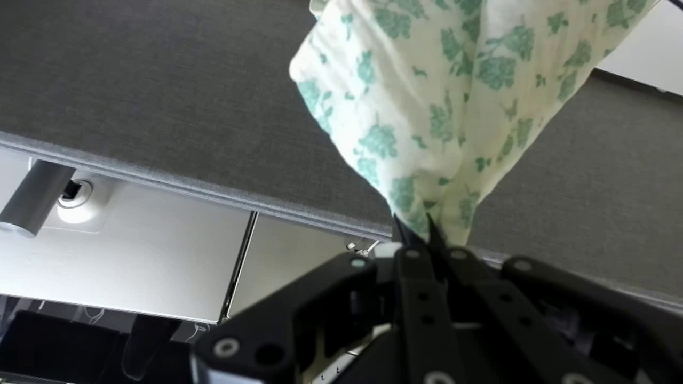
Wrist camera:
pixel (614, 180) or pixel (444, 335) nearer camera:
Pixel (444, 335).
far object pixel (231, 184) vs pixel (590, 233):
Pixel (590, 233).
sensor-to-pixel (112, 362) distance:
83 inches.
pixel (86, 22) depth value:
20 inches.
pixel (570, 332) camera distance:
4 inches.
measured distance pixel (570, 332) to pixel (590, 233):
21 inches.
